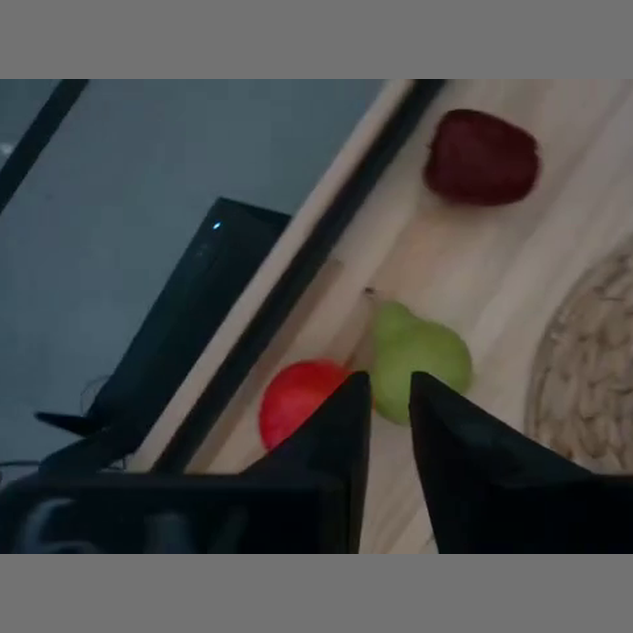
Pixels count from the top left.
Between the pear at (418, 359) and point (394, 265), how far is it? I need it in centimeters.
About 9.9cm.
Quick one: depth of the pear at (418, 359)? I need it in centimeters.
About 28.0cm.
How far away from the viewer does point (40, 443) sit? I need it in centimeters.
About 128.5cm.
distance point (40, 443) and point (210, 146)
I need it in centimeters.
About 97.5cm.
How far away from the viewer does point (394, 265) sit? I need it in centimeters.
About 35.0cm.
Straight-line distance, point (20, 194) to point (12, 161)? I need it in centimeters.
About 9.7cm.
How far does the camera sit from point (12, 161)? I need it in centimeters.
About 130.6cm.
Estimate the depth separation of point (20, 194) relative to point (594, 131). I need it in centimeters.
About 97.2cm.
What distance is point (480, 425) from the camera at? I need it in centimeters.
About 7.2cm.
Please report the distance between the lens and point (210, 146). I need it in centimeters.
About 124.2cm.
